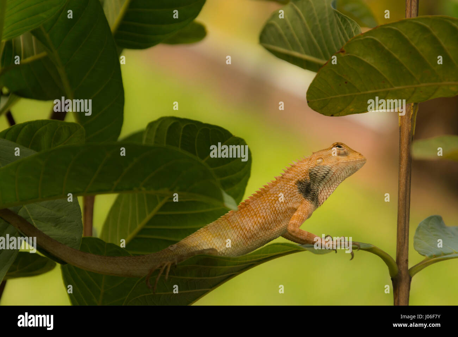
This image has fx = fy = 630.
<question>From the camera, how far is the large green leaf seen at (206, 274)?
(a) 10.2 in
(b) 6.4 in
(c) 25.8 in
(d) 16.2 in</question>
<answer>a</answer>
